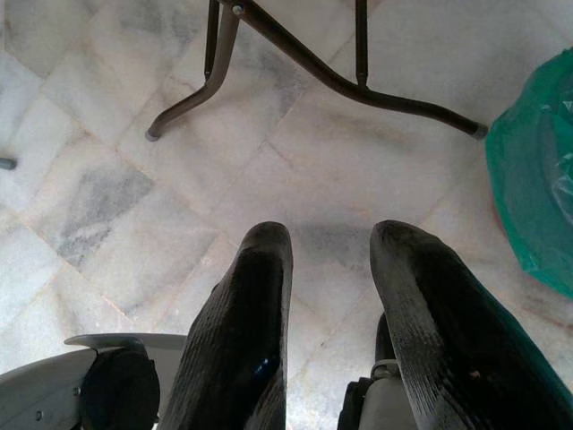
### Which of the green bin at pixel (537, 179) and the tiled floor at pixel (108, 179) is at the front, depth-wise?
green bin

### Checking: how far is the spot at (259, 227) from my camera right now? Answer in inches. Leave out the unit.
3.6

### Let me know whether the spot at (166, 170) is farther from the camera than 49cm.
Yes.

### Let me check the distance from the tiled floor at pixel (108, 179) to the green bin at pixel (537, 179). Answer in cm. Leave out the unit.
77.4

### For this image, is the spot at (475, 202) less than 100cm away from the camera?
Yes.

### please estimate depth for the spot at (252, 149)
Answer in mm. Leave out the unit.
719

